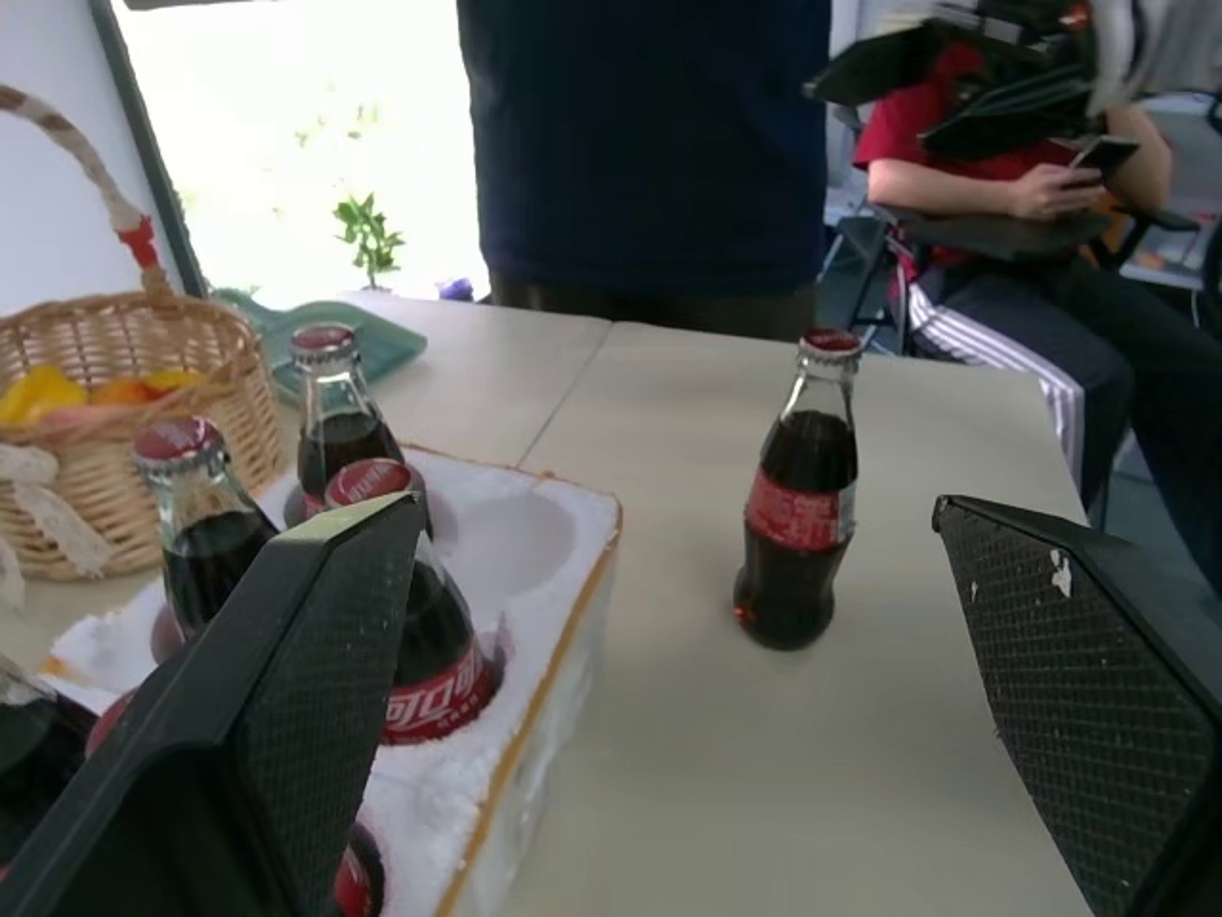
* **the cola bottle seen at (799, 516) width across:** 5 centimetres
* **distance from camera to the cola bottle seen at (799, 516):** 36 centimetres
